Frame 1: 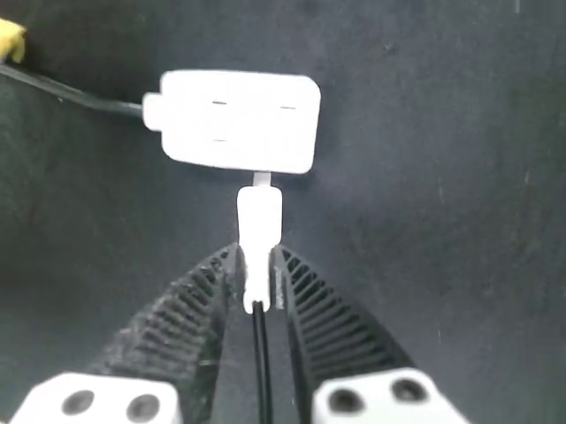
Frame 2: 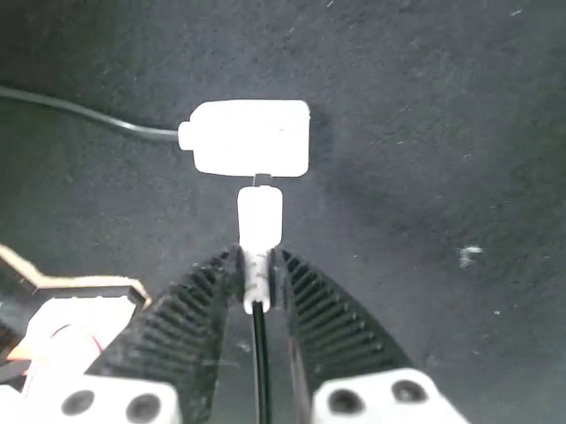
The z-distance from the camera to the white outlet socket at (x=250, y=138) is seven inches.
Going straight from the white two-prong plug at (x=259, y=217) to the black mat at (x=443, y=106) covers four inches.
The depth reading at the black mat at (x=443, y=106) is seven inches.
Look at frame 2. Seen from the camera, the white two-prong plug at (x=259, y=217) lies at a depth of five inches.
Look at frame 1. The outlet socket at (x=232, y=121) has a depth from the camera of five inches.
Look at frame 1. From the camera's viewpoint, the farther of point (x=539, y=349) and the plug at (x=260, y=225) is point (x=539, y=349).
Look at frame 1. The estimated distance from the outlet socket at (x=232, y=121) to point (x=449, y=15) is three inches.
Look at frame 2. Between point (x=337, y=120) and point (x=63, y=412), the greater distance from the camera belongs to point (x=337, y=120).
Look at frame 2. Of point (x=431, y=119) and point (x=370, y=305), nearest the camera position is point (x=431, y=119).
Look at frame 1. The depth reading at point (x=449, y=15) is five inches.
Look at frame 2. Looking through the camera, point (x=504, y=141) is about seven inches away.
